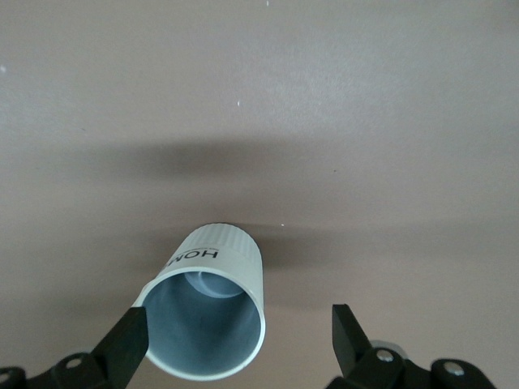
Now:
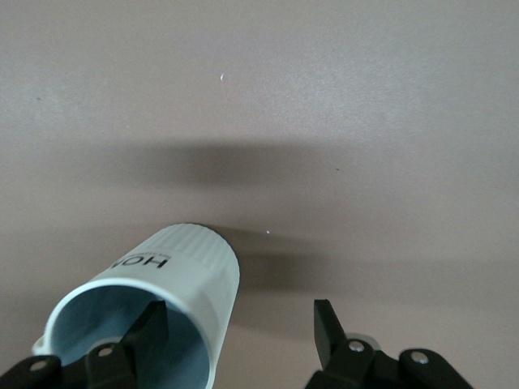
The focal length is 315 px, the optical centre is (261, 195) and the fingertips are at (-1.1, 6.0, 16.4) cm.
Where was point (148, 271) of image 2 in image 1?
[209, 261]
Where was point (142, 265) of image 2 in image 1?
[201, 257]
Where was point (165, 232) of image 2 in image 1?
[203, 231]
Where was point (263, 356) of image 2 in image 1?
[285, 326]
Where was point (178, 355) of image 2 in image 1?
[227, 325]
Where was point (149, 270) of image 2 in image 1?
[209, 260]
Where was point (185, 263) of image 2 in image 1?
[230, 254]
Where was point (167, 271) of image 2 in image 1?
[221, 260]
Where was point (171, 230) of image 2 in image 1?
[207, 229]
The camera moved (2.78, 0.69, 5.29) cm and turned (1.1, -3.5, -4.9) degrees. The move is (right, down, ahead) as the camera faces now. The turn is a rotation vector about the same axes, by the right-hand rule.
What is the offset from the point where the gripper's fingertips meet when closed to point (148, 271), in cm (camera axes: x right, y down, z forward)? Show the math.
Same point in image 1: (209, 261)
Lens distortion: small
Without the rotation = (209, 261) rotated by (-1.1, 3.5, 4.9) degrees = (223, 263)
Disparity in x = 223 - 148 = 75 px
Pixels from centre = 223 - 261 = -38 px
Depth = (focal length · move right - pixels from centre · move ahead) / disparity = (315 · 2.78 - (-38) · 5.29) / 75 = (875.7 - (-201.02)) / 75 = 1076.72 / 75 = 14.4 cm
Right of the camera = (x - centre x) · depth / focal length = (148 - 261) · 14.4 / 315 = -5.2 cm
Down from the camera = (y - centre y) · depth / focal length = (271 - 195) · 14.4 / 315 = 3.5 cm
From the fingertips = (right, down, depth) - fingertips = (-5.2, 3.5, 14.4) - (-1.1, 6.0, 16.4) = (-4.1, -2.5, -2.0) cm
Would the fingertips close on that exact spot? no
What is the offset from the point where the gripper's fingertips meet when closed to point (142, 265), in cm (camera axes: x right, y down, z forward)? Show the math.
Same point in image 1: (201, 257)
Lens distortion: small
Without the rotation = (201, 257) rotated by (-1.1, 3.5, 4.9) degrees = (215, 258)
Disparity in x = 215 - 142 = 73 px
Pixels from centre = 215 - 261 = -46 px
Depth = (focal length · move right - pixels from centre · move ahead) / disparity = (315 · 2.78 - (-46) · 5.29) / 73 = (875.7 - (-243.34)) / 73 = 1119.04 / 73 = 15.3 cm
Right of the camera = (x - centre x) · depth / focal length = (142 - 261) · 15.3 / 315 = -5.8 cm
Down from the camera = (y - centre y) · depth / focal length = (265 - 195) · 15.3 / 315 = 3.4 cm
From the fingertips = (right, down, depth) - fingertips = (-5.8, 3.4, 15.3) - (-1.1, 6.0, 16.4) = (-4.7, -2.6, -1.1) cm
Would the fingertips close on that exact spot? no
